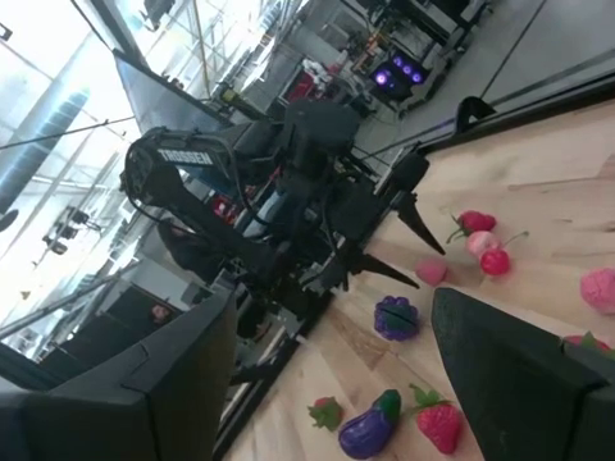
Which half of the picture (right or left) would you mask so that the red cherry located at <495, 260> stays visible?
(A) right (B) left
(B)

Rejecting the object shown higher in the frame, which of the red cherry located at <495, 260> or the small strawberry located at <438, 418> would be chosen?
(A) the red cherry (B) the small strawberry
(B)

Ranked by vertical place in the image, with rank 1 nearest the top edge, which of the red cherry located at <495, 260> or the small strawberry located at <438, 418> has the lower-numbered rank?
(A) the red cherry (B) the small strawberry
(A)

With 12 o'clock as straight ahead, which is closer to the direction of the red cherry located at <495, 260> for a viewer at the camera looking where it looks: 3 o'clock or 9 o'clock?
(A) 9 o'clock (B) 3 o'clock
(B)

